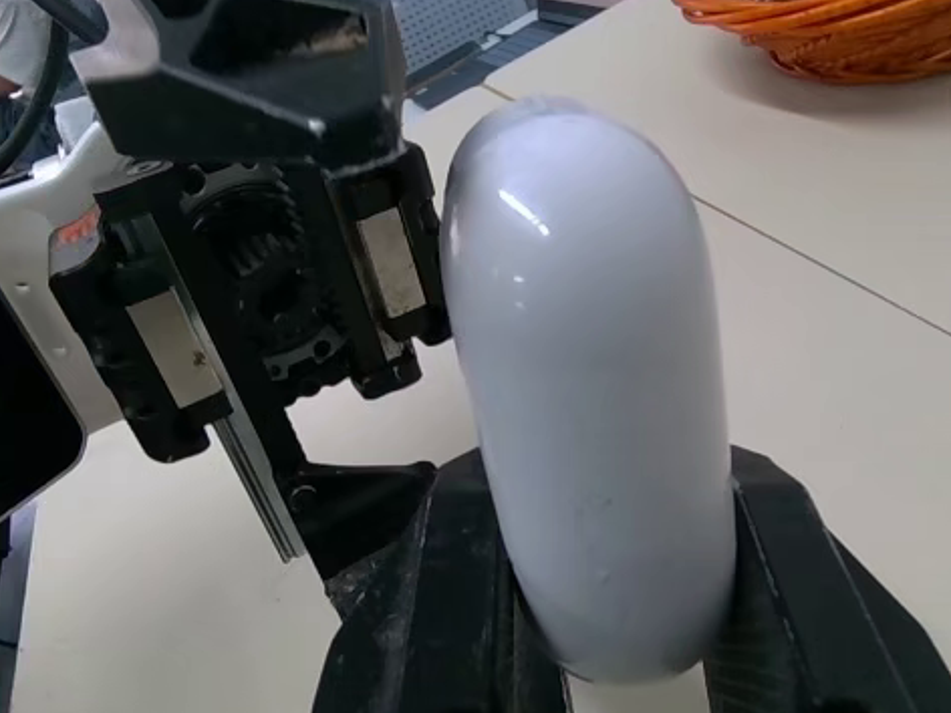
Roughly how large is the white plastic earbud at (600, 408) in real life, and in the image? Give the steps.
Actual span ≈ 5.3 cm
Edges: (545, 100), (650, 678)
Span in pixels = sqrt((650 - 545)^2 + (678 - 100)^2) = 587 px
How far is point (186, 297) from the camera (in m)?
0.13
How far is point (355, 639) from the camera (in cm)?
6.1
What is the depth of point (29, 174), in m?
0.15
